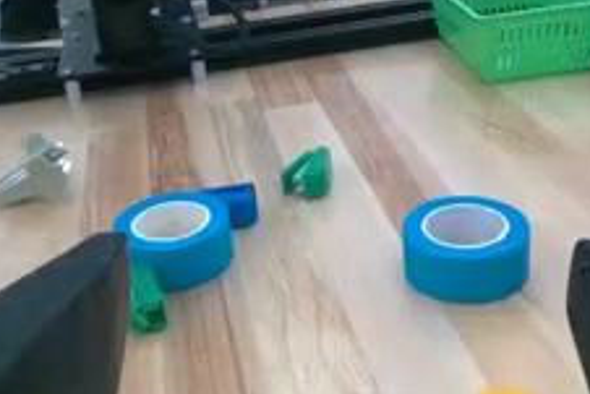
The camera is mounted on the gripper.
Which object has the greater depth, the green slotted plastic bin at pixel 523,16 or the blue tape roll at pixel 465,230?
The green slotted plastic bin.
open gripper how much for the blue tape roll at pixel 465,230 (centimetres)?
Roughly 5.7 cm.
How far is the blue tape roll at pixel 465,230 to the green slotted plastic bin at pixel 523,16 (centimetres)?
Roughly 24.9 cm.
